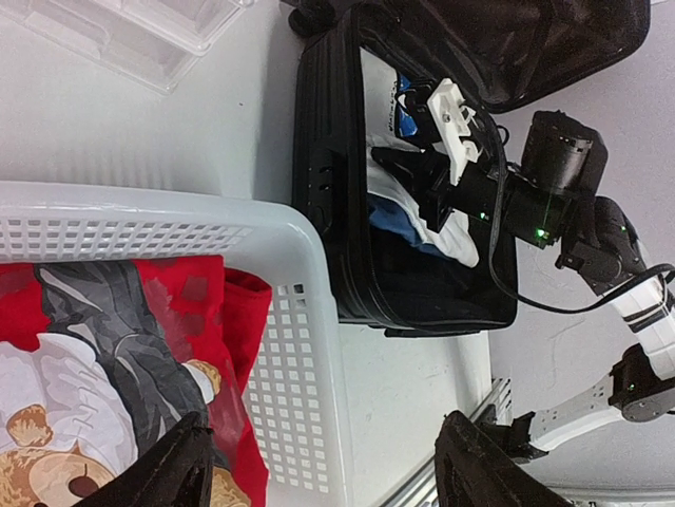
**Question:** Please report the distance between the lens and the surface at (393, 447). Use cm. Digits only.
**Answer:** 43.6

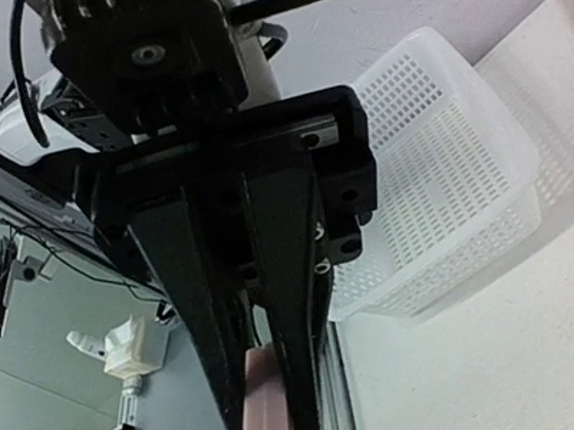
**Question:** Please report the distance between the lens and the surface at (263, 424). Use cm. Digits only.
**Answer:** 11.4

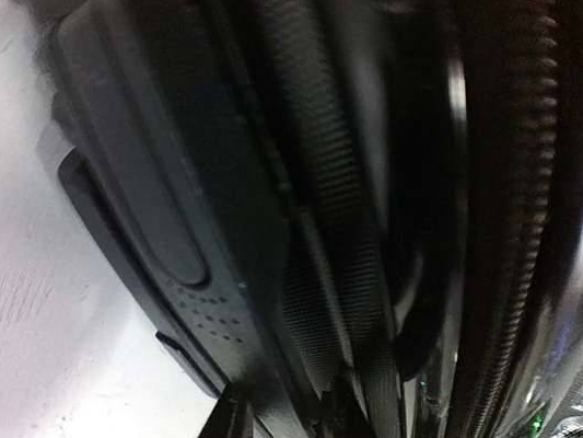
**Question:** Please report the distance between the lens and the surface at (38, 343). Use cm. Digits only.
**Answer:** 9.3

